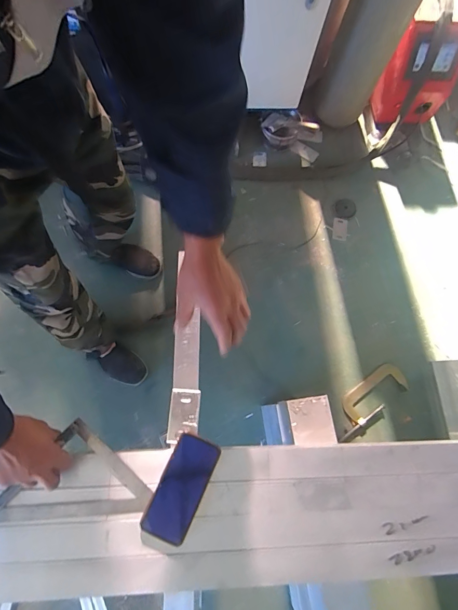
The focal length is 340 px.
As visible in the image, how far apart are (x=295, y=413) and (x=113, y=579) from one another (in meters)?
0.45

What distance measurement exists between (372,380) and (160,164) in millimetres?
995

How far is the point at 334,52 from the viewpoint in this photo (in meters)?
1.20

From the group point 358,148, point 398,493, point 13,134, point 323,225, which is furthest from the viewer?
point 358,148

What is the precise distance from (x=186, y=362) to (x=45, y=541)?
0.35 meters

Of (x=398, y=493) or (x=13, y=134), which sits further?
(x=398, y=493)

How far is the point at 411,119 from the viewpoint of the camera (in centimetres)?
136.2

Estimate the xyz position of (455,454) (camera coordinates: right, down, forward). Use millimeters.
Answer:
(396, 262, 597)

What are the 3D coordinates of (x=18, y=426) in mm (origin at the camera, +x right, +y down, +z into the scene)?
(-288, 167, 467)

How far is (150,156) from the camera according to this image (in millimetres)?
374

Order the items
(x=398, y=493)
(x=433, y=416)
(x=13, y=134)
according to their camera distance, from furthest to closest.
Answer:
(x=433, y=416) → (x=398, y=493) → (x=13, y=134)

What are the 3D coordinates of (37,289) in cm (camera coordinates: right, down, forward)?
(-35.7, -3.0, 63.5)

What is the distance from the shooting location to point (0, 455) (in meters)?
0.45

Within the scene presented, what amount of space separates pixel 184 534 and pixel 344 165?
1327 millimetres

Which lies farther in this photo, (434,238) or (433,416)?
(434,238)

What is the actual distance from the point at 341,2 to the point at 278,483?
55.28 inches

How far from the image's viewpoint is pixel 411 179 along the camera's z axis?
50.87 inches

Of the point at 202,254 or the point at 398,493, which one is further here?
the point at 398,493

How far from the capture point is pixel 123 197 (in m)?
0.76

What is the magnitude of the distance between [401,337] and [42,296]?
1030 millimetres

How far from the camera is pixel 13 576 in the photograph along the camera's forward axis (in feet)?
1.64

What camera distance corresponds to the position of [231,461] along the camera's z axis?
578mm

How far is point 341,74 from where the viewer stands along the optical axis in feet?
4.01
